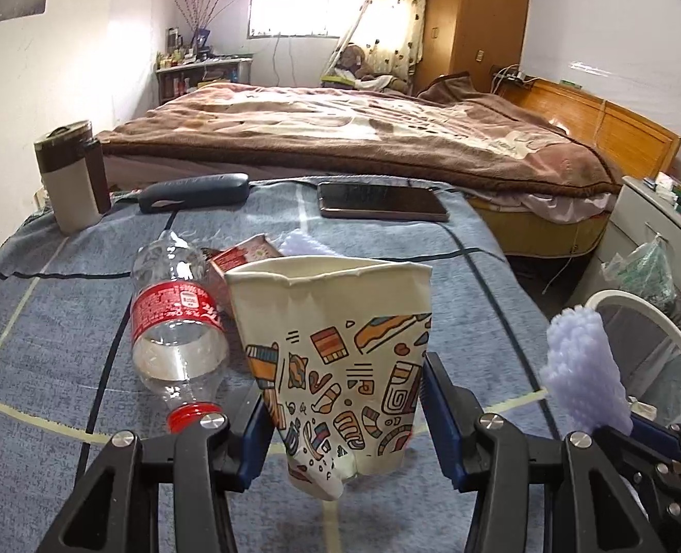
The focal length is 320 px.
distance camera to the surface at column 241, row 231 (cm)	31.4
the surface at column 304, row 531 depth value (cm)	11.9
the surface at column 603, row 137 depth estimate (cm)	98.9
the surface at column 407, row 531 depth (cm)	11.8
